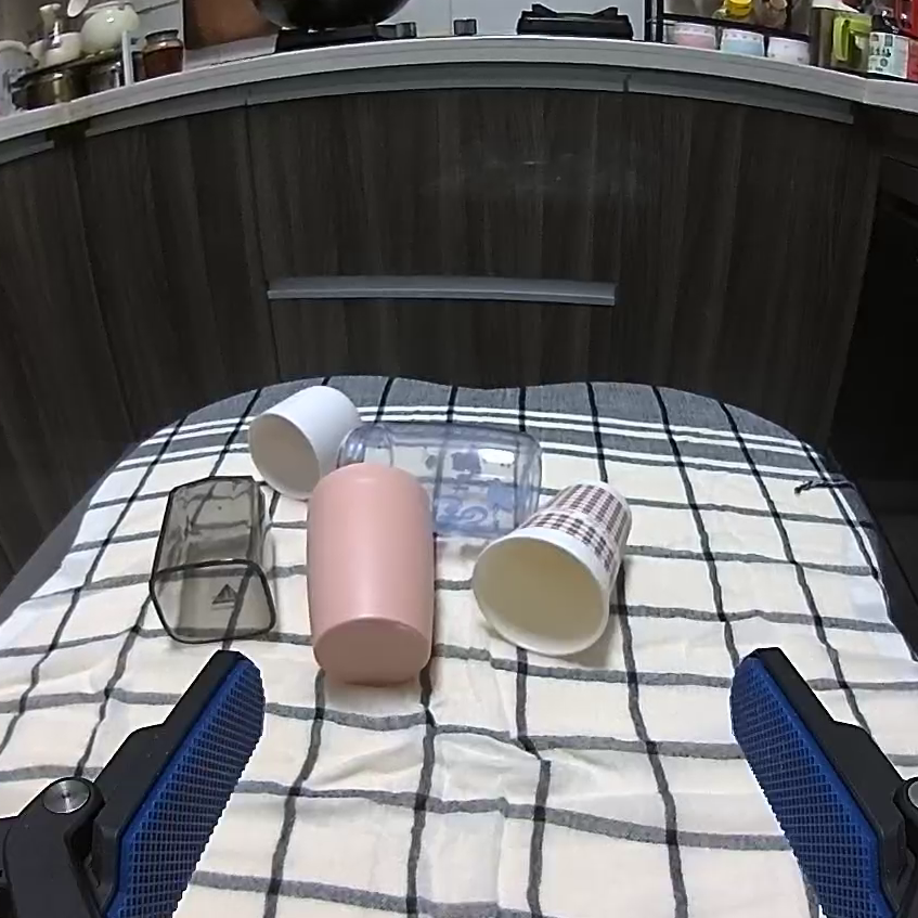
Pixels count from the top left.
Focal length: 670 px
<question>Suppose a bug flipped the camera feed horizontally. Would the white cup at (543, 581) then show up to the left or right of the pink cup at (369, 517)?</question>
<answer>left</answer>
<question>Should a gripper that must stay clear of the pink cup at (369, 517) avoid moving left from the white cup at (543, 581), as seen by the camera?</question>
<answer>yes</answer>
